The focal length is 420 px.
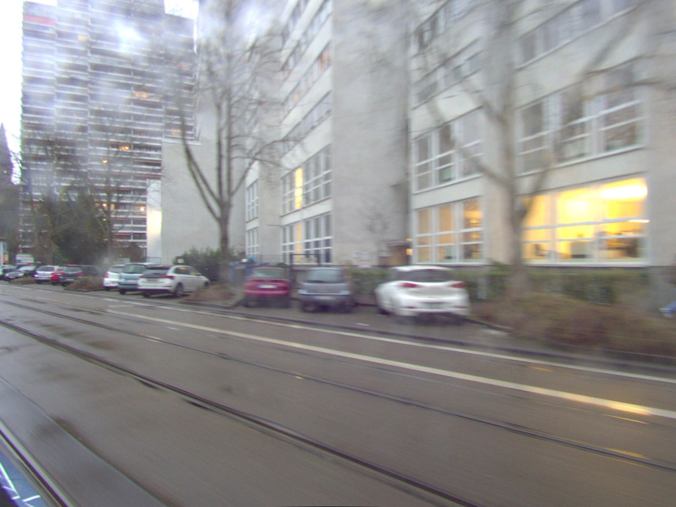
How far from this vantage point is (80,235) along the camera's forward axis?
4248cm

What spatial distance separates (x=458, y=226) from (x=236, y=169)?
906 inches

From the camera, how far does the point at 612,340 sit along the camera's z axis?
704 centimetres

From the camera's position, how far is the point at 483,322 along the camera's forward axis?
10.7 meters

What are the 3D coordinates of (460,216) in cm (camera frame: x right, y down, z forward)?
(559, -162, 1932)

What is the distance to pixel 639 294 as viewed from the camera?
1271 cm

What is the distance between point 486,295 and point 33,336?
13.5 m

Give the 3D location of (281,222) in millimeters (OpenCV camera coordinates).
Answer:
(-4432, -2337, 32915)

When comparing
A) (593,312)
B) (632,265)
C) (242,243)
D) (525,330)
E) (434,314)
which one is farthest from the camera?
(242,243)

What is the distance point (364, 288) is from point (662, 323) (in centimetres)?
1272

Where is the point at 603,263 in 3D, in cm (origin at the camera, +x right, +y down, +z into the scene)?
(925, 34, 1487)

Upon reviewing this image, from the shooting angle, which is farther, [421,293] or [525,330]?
[421,293]

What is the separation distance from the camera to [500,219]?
17.9 metres

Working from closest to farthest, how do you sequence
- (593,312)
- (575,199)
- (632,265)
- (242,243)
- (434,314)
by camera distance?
(593,312)
(434,314)
(632,265)
(575,199)
(242,243)

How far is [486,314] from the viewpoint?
12693mm

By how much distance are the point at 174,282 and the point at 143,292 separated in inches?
52.1

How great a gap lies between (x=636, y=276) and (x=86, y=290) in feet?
83.4

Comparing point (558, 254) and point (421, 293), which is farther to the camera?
point (558, 254)

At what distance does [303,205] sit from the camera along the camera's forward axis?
28.0 meters

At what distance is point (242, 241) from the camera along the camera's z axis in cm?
3897

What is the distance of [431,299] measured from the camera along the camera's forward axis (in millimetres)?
10200

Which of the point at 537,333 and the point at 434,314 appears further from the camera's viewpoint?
the point at 434,314

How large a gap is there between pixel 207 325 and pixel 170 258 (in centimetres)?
2787
